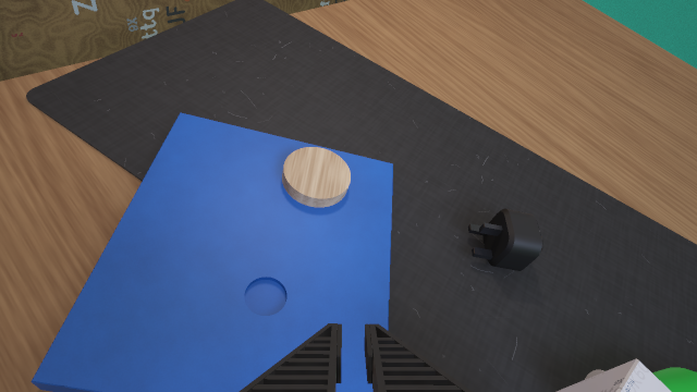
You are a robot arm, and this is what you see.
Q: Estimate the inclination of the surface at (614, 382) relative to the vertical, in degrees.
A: 1
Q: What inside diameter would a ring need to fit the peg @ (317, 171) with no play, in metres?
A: 0.05
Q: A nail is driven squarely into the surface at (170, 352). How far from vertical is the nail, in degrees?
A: 0
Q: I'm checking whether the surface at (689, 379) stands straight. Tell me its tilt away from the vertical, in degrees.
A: 43
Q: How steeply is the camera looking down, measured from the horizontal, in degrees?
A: 49
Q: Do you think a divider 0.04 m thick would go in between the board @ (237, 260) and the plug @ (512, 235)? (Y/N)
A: Y.
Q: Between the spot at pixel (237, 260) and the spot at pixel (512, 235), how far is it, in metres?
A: 0.19
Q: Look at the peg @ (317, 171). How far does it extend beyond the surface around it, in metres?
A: 0.01
